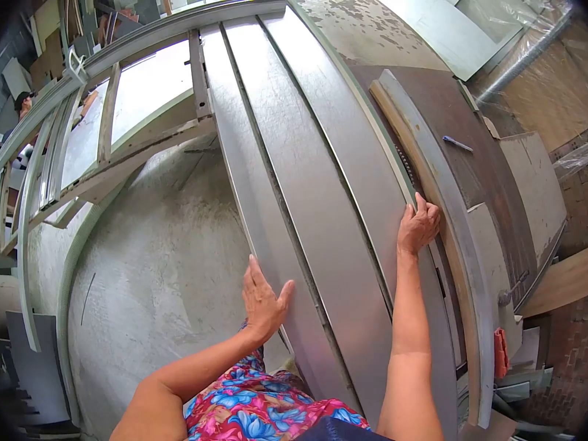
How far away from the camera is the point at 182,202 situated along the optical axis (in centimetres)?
123.7

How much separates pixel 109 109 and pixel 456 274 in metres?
1.118

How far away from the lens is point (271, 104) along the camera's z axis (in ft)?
1.652

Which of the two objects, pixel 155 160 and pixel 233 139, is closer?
pixel 233 139

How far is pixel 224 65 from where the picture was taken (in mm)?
522

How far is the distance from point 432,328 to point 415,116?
519 millimetres

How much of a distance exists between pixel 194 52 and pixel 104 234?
1205 mm

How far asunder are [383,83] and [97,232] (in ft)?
5.435

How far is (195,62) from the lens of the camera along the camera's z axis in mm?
515

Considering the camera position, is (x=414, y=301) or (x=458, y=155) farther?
(x=458, y=155)

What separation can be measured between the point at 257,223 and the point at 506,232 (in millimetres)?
800

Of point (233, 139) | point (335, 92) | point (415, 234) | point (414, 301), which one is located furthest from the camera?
point (335, 92)

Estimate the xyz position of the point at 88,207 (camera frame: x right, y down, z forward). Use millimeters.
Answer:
(-1259, -82, 960)

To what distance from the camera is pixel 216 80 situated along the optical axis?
1.664 ft

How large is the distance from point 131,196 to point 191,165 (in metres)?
0.453

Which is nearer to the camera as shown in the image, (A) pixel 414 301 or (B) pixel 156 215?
(A) pixel 414 301

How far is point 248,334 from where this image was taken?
1.159ft

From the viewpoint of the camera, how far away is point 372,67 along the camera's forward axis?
55.4 cm

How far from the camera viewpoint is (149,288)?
107.7cm

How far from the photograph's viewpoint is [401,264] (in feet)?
1.363

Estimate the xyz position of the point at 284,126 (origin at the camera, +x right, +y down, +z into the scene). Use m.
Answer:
(-0.023, -0.219, 0.497)

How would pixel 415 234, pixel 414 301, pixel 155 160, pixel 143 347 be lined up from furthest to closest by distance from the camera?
pixel 155 160 → pixel 143 347 → pixel 415 234 → pixel 414 301

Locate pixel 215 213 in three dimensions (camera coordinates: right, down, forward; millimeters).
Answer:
(-445, -38, 1246)
